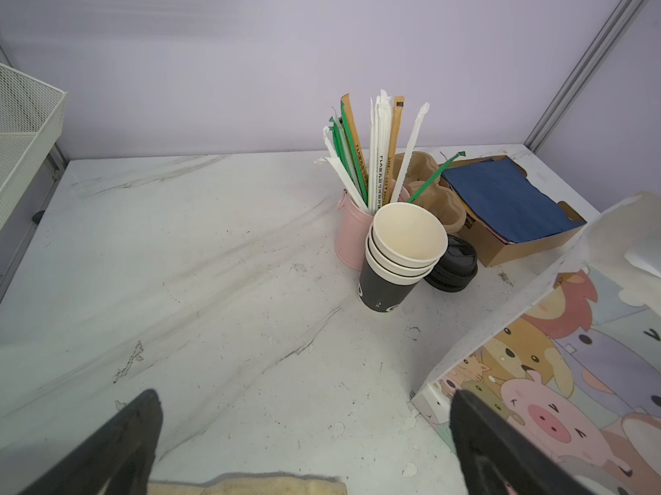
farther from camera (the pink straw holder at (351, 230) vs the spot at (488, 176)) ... spot at (488, 176)
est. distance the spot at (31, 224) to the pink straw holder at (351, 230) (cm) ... 52
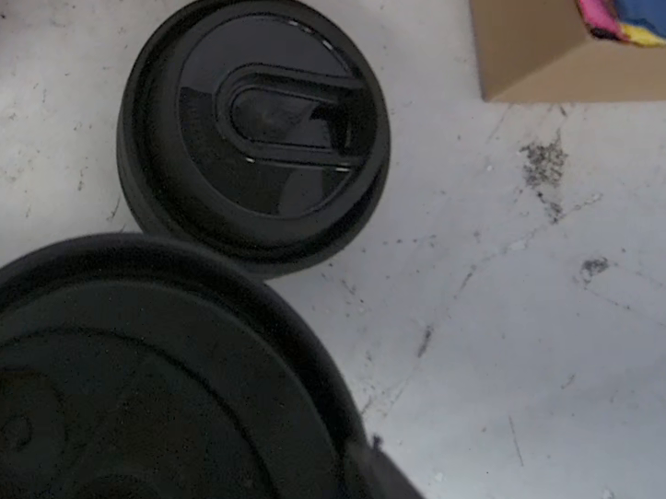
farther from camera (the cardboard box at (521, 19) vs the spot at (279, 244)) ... cardboard box at (521, 19)
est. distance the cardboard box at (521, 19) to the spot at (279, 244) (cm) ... 11
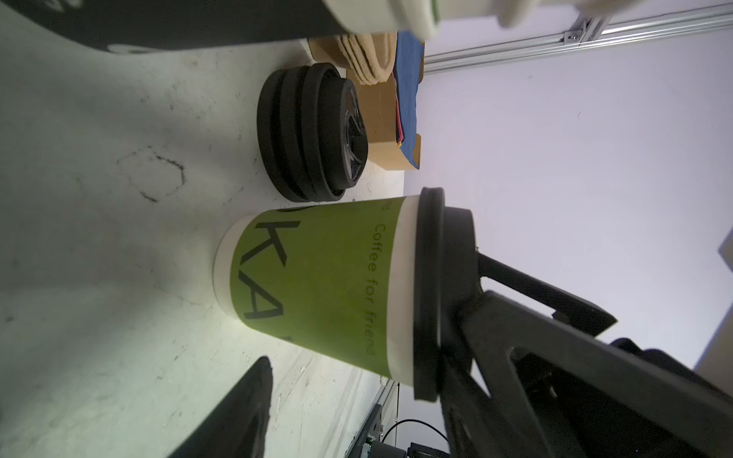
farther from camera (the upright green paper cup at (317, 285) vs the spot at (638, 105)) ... spot at (638, 105)
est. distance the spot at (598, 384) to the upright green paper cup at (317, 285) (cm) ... 9
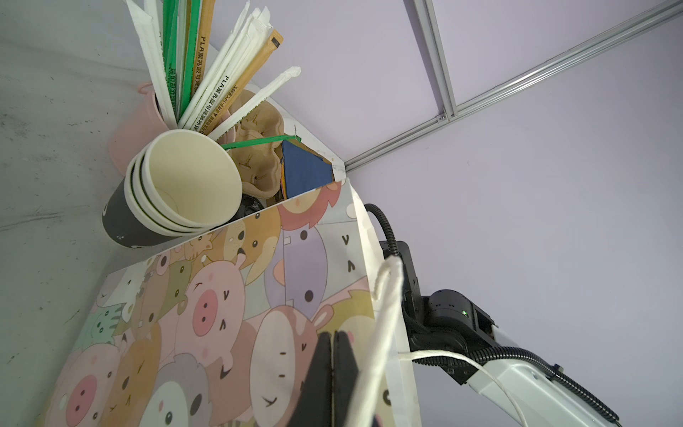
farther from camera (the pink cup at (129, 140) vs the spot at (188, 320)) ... pink cup at (129, 140)
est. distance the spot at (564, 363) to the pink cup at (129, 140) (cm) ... 88
